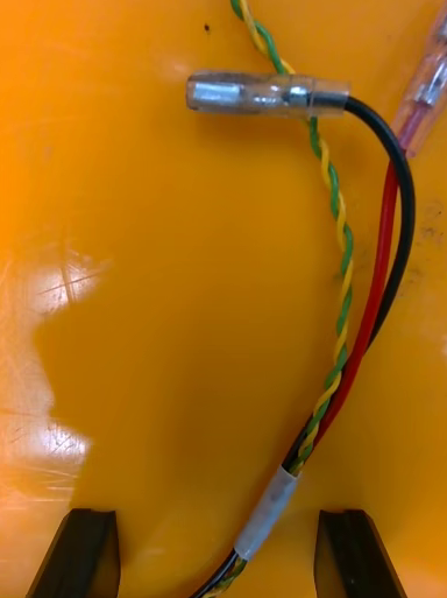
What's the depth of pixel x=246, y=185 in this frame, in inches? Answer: 2.9 in
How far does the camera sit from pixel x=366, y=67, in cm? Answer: 6.6 cm
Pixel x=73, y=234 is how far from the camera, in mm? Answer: 75 mm
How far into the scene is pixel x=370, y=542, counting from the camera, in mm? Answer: 88 mm
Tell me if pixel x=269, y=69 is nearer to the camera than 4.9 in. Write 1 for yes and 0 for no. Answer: 1
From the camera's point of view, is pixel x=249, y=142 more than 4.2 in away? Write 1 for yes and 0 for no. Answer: 0
